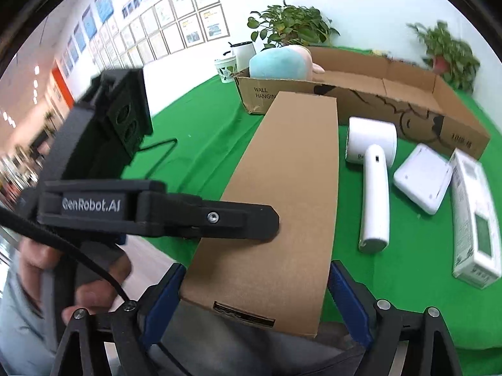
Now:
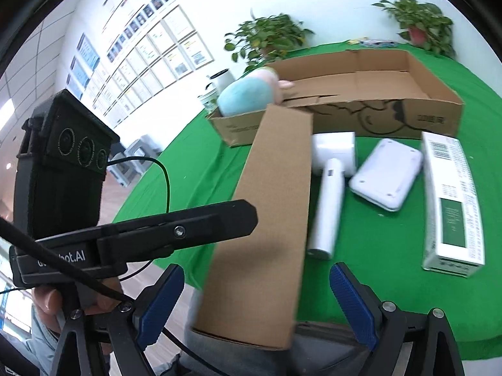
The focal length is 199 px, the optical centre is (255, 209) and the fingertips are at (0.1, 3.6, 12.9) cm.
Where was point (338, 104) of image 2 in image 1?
[386, 99]
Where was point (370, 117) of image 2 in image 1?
[409, 121]
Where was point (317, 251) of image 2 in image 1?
[374, 241]
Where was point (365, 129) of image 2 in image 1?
[401, 131]
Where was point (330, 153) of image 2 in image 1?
[373, 140]
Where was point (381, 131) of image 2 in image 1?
[415, 137]
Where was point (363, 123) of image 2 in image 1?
[402, 124]
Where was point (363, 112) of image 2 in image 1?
[406, 114]
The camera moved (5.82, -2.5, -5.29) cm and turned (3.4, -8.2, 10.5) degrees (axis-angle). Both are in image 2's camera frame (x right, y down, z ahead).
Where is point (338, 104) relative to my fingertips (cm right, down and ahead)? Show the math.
Match in image 1: (386, 99)
Lens distortion: too large to triangulate
Depth by eye ≈ 23.0 cm
Right of the camera ≈ 11.6 cm
Down from the camera ≈ -14.8 cm
From the fingertips = (right, down, depth) - fingertips = (11.6, -14.8, 23.0) - (0.1, 3.6, 12.9) = (11.5, -18.4, 10.1) cm
Between the fingers? no
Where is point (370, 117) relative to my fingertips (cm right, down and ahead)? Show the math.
Match in image 1: (409, 121)
Lens distortion: too large to triangulate
Depth by eye ≈ 22.8 cm
Right of the camera ≈ 16.5 cm
Down from the camera ≈ -13.3 cm
From the fingertips = (right, down, depth) - fingertips = (16.5, -13.3, 22.8) - (0.1, 3.6, 12.9) = (16.4, -16.9, 9.9) cm
Between the fingers? no
